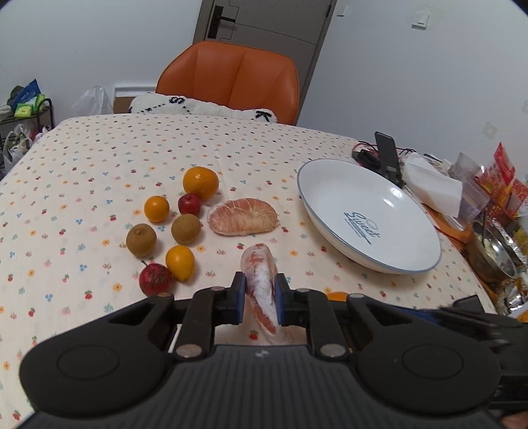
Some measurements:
Prompt: Is the peeled pomelo segment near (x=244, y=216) narrow enough for the jaws at an opening of 71 mm? Format: JSON
Response: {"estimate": true}

Prompt: Keeping the small red fruit near (x=189, y=204) where it is, which way must the white plate near (x=371, y=221) be moved to reach it, right or left? Format: JSON
Response: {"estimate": "left"}

Prompt: Which side is the peeled pomelo segment on compared to the white plate near (x=371, y=221) in the image, right or left? Format: JSON
Response: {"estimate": "left"}

